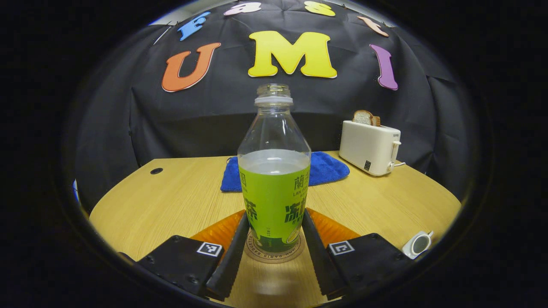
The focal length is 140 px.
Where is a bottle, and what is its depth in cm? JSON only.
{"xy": [275, 153], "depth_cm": 8.7}
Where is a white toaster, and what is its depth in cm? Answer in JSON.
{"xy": [370, 142], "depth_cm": 30.8}
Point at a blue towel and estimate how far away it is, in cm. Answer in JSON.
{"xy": [330, 170], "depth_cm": 33.6}
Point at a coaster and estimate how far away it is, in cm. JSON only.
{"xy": [272, 258], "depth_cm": 12.3}
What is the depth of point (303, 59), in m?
0.37
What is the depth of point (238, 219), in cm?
12.0
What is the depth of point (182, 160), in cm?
45.0
